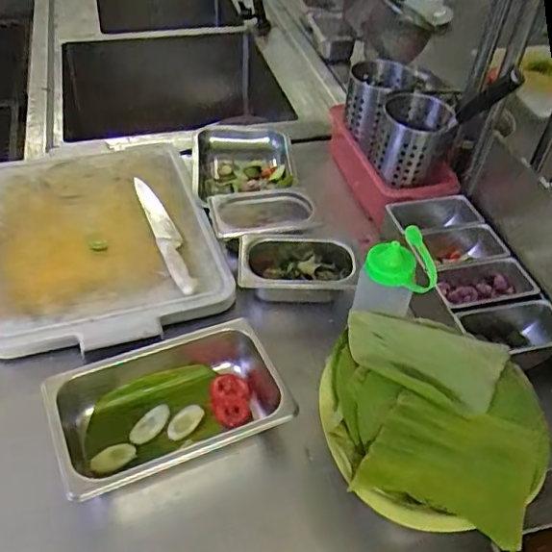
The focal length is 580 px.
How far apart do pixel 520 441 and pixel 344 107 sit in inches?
26.22

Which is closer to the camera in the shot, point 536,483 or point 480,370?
point 536,483

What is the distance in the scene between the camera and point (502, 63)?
0.807 metres

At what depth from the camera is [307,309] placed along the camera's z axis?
2.781 feet

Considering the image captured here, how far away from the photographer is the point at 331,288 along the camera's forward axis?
821 mm

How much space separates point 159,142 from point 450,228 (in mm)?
565

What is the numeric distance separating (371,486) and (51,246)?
0.585 metres

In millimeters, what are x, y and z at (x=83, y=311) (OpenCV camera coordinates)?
(-258, 47, 773)

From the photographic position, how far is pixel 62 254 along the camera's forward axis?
2.823 feet

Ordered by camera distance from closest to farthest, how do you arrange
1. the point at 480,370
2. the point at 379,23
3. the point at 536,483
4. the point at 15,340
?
the point at 536,483, the point at 480,370, the point at 15,340, the point at 379,23

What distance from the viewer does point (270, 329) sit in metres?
0.866

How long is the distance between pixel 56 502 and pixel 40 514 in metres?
0.019

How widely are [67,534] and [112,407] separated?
14.7 centimetres

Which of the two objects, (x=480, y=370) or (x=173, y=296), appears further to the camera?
(x=173, y=296)

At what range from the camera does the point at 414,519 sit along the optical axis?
21.79 inches

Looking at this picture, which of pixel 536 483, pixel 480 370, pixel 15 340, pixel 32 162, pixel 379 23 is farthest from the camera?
pixel 379 23

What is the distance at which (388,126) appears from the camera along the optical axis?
90.8cm

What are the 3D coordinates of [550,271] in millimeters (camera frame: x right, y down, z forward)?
(369, -6, 775)

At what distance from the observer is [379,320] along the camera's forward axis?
2.184 ft

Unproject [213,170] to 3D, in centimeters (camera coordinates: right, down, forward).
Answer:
(-11.2, -19.0, 104.2)

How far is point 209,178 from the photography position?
3.244 ft

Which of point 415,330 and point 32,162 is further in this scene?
point 32,162

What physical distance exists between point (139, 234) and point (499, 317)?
538mm
